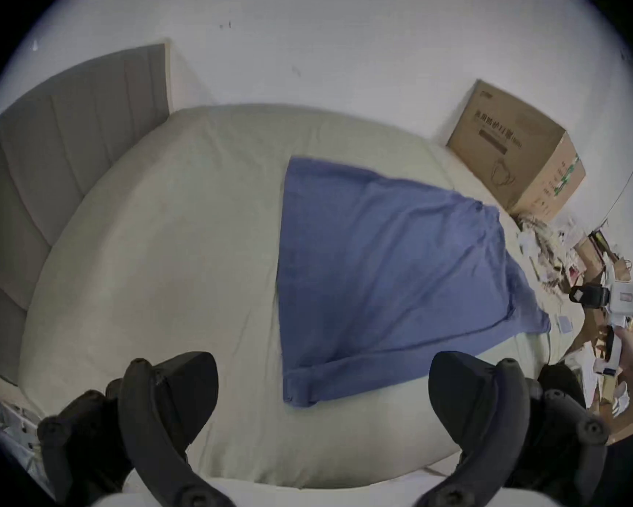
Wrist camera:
Input: Which sits in front relative to the camera, the spot at pixel x=275, y=382 or the spot at pixel x=319, y=290?
a. the spot at pixel x=275, y=382 b. the spot at pixel x=319, y=290
Output: a
Input: What's the front-to-back distance from the spot at pixel x=326, y=367 to the spot at pixel x=371, y=326, relative to the camera?
a. 1.2in b. 0.8in c. 1.8in
Output: c
Input: If you measured straight from the spot at pixel x=396, y=341 to the spot at pixel x=275, y=382 with a ruler, what would you get?
a. 13.0in b. 27.0in c. 6.3in
Output: c
Input: Which is further off, the spot at pixel x=349, y=258 or the spot at pixel x=396, y=341?
a. the spot at pixel x=349, y=258 b. the spot at pixel x=396, y=341
Output: a
Input: Estimate depth: the spot at pixel x=271, y=228.
a. 8.3in b. 12.6in
Output: b
Input: The spot at pixel x=349, y=258 is how far from the spot at pixel x=319, y=290?
a. 0.6in b. 6.3in c. 1.3in d. 2.9in
Output: d
